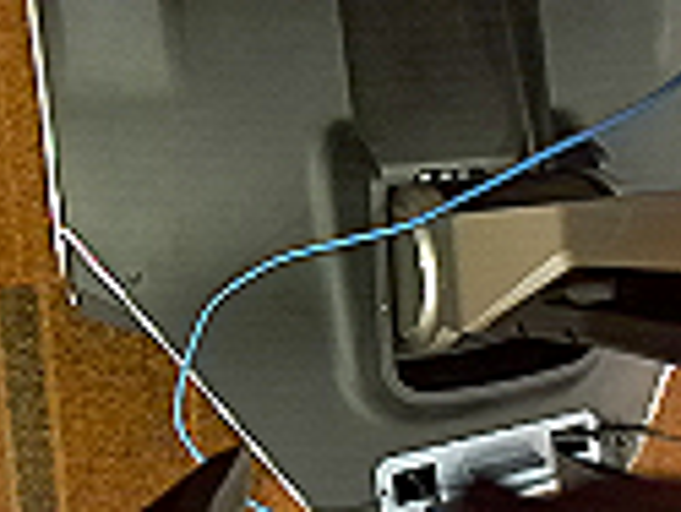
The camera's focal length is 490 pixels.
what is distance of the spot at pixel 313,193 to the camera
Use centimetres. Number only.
38.5
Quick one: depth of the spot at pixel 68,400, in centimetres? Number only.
62.8
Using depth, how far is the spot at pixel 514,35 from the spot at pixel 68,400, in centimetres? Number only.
67.1
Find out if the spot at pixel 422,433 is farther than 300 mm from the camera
Yes.
